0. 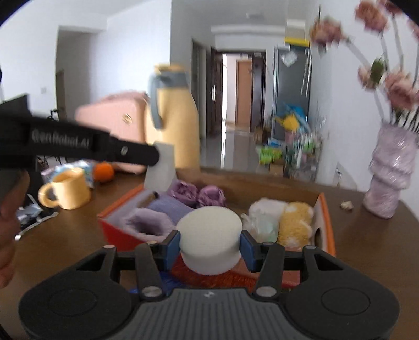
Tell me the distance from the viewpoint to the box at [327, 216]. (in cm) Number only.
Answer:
26.0
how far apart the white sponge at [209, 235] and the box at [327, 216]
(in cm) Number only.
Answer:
22.7
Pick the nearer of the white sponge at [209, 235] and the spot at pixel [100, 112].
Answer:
white sponge at [209, 235]
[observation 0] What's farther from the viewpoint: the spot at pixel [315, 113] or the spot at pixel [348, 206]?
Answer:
spot at pixel [315, 113]
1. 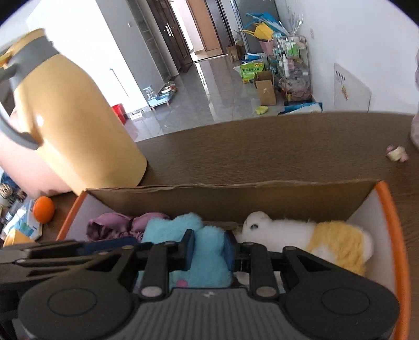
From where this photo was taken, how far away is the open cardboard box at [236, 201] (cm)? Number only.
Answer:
16.0
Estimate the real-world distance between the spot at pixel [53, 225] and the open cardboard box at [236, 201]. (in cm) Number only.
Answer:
40.6
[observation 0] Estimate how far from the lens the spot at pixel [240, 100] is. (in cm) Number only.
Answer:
443.7
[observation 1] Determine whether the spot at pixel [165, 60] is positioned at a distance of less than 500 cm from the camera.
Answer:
Yes
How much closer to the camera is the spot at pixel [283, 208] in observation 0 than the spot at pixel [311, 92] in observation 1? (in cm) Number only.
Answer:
113.3
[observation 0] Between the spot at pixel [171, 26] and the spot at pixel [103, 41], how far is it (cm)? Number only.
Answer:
135.6
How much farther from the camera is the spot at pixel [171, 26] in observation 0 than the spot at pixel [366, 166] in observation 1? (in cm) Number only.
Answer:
183.3
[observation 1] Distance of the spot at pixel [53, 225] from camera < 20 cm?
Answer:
No
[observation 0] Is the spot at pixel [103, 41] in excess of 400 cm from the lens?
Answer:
No
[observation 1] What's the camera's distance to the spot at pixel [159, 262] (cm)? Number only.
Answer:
7.6
